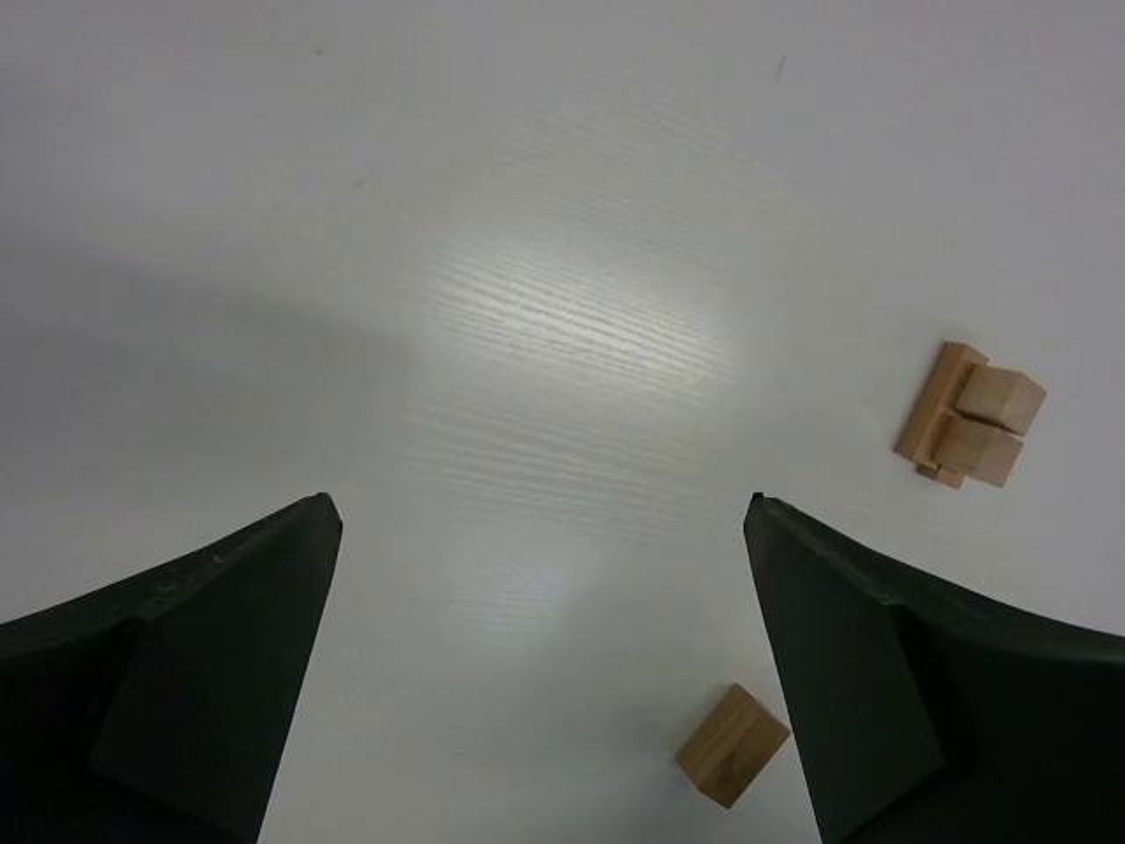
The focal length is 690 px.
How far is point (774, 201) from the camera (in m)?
0.353
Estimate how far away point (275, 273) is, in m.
0.278
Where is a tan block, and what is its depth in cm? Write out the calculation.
Pixel: (974, 449)
Opposite edges: (969, 476), (987, 424)
Apparent span = √((987 − 969)² + (476 − 424)²) = 55 px
Actual span ≈ 3.1 cm
Distance = focal length × actual span / apparent span = 690 × 3.1 / 55 = 38.9 cm
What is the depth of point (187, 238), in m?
0.264
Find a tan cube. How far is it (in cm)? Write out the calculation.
Pixel: (740, 737)
Opposite edges: (698, 787), (763, 708)
Apparent span = √((763 − 698)² + (787 − 708)²) = 102 px
Actual span ≈ 5.9 cm
Distance = focal length × actual span / apparent span = 690 × 5.9 / 102 = 39.9 cm
